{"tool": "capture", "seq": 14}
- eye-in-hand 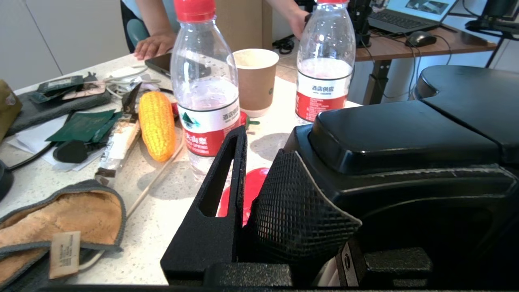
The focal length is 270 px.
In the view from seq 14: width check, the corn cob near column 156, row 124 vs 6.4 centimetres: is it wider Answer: no
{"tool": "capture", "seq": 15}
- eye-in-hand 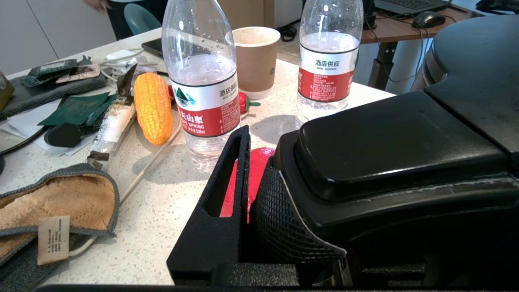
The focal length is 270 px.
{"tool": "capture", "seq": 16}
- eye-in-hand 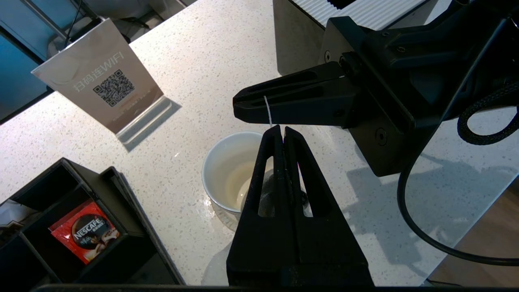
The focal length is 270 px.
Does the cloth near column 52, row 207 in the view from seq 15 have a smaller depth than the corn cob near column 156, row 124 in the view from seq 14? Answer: yes
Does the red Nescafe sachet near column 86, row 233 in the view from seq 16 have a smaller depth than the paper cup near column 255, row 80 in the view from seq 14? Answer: yes
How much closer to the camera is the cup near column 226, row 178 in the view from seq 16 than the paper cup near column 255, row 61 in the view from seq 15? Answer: 5.4 centimetres
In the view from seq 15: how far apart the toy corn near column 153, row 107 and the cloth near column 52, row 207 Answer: 16.2 centimetres
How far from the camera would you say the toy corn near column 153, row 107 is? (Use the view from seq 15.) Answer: 34.2 centimetres
